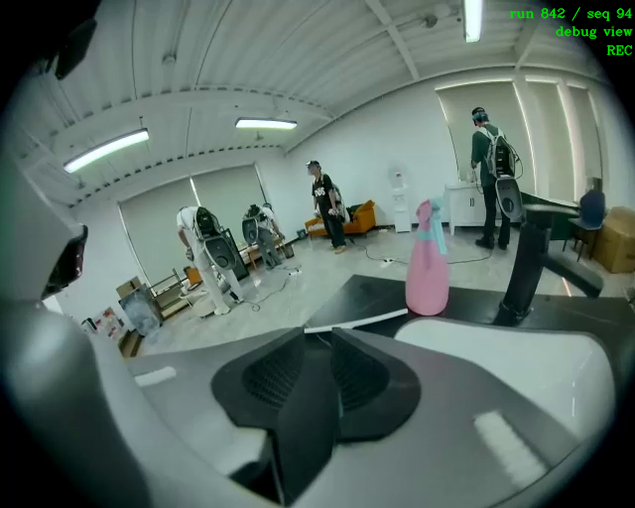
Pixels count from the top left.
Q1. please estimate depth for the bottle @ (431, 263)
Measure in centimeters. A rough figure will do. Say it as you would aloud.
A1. Twenty centimetres

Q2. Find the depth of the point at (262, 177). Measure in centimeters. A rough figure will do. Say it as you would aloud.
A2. Three hundred sixty-three centimetres

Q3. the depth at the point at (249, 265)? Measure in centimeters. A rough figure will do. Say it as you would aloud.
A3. Three hundred fifty centimetres

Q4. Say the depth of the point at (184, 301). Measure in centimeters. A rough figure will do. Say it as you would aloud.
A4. Two hundred twenty-seven centimetres

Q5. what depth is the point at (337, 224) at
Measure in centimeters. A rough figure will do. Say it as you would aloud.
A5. Two hundred fifty-three centimetres

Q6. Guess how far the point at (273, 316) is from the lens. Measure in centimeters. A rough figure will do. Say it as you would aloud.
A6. One hundred fifty-nine centimetres

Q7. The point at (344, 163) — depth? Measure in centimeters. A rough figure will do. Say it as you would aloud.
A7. Three hundred nine centimetres

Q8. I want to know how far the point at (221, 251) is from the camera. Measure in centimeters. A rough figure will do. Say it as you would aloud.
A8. One hundred sixty-nine centimetres

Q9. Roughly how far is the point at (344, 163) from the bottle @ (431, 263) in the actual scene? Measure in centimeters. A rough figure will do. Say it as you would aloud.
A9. Three hundred fifty-eight centimetres

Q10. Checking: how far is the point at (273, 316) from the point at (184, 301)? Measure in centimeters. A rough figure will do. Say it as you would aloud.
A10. Two hundred twenty-three centimetres

